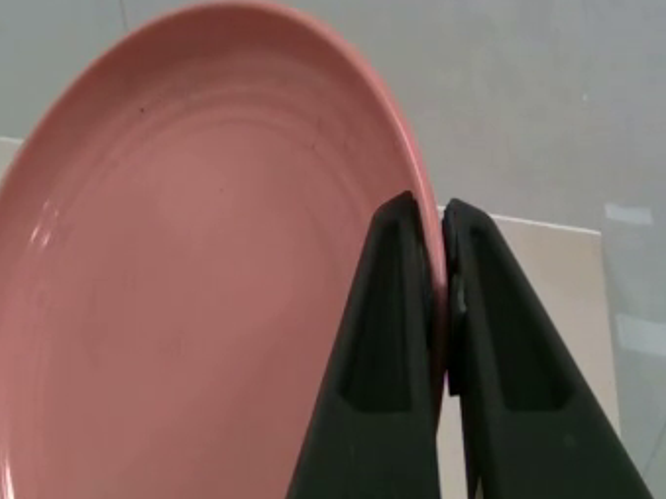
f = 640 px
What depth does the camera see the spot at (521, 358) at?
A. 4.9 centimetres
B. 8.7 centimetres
B
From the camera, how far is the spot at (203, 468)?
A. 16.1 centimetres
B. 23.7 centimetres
A
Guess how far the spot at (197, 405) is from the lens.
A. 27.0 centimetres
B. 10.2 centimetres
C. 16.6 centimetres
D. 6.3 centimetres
C
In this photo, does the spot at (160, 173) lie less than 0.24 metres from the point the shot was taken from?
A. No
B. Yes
B
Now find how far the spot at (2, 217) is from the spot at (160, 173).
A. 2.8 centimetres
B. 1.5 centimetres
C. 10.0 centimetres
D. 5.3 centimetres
D
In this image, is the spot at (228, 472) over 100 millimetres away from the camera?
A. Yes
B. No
A
